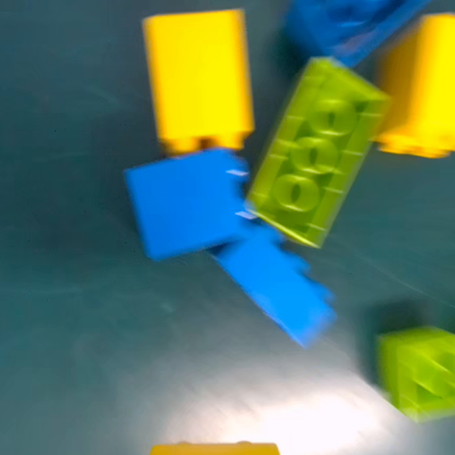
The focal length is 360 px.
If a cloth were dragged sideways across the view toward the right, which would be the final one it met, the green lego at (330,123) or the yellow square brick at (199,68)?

the green lego

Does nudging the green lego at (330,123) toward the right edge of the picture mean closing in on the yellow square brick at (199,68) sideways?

no

